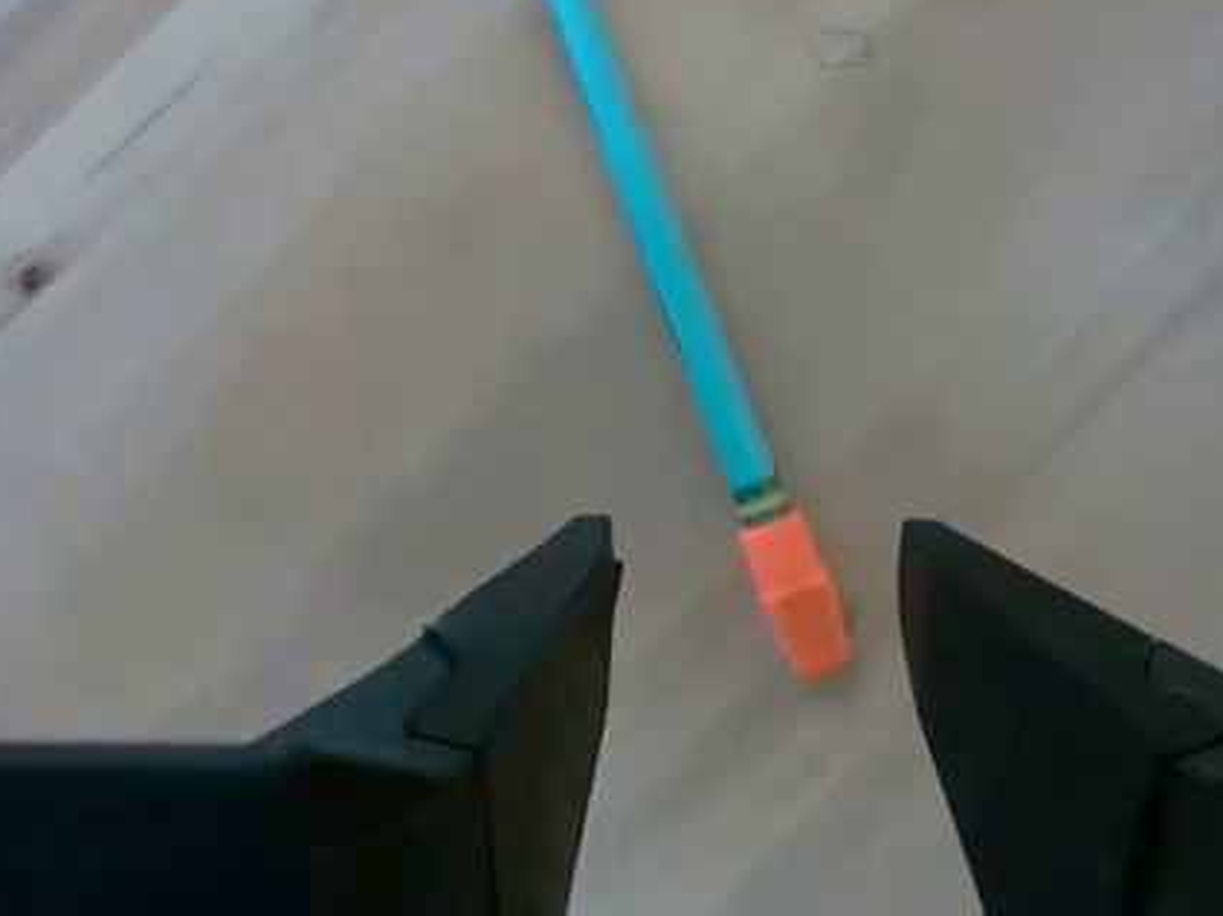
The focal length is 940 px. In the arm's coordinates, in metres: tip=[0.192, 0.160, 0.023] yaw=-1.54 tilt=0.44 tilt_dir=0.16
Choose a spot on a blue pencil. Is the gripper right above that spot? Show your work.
Blue pencil: pixel (801, 598)
Spot straight below the gripper: (768, 547)
Error right in the picture ≈ 0.005 m
Error up in the picture ≈ -0.007 m
Picture right, in the arm's axes = (cos(yaw), sin(yaw)) = (cos(-1.54), sin(-1.54)) = (0.031, -1.000)
Picture up, in the arm's axes = (-sin(yaw), cos(yaw)) = (1.000, 0.031)
Move = error right × picture right + error up × picture up = 0.005 × (0.031, -1.000) + (-0.007) × (1.000, 0.031) = (-0.007, -0.005) m
New position = tip + move = (0.192, 0.160) + (-0.007, -0.005) = (0.185, 0.155) m
Distance to move = √((-0.007)² + (-0.005)²) = 0.009 m
Lined up (within 0.02 m)? 0.009 < 0.02, so yes
